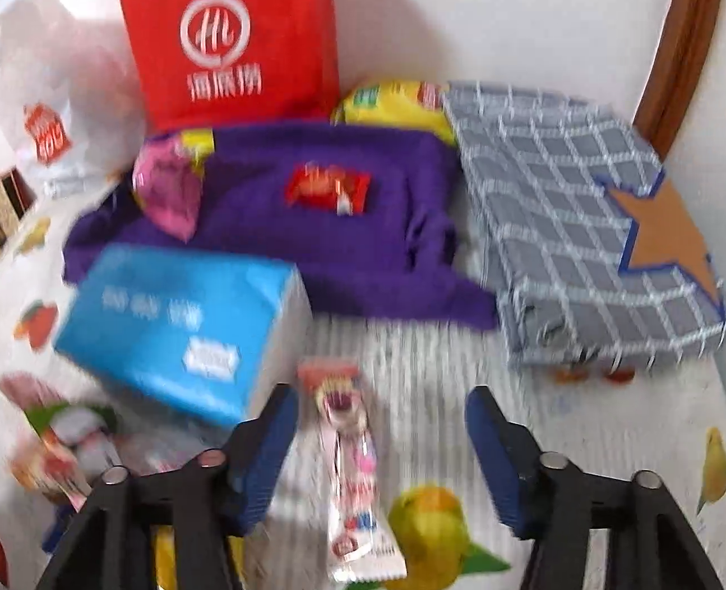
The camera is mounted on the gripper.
Which one is more in the foreground, point x=159, y=73 or the star at x=666, y=232?
(A) point x=159, y=73
(B) the star at x=666, y=232
B
Tell me the distance between the camera and the small red packet at x=329, y=188.
(A) 10.8 inches
(B) 6.2 inches
A
Is the red paper bag at x=228, y=28 more in the foreground than the long pink-and-white snack packet at x=354, y=476?
(A) Yes
(B) No
B
What's the camera's distance to the purple cloth bag at x=284, y=213?
(A) 17.8 inches
(B) 11.2 inches
B
Quick one: depth of point x=295, y=519?
(A) 3.6 inches
(B) 6.0 inches
B
Please tell me the depth of the blue tissue box at x=184, y=319 as seen from the camera.
(A) 6.2 inches
(B) 3.1 inches
(C) 1.6 inches
A
Tell me the distance from the viewpoint to the yellow packet at x=390, y=101.
(A) 7.8 inches
(B) 4.6 inches
(C) 13.4 inches
(D) 2.7 inches
C
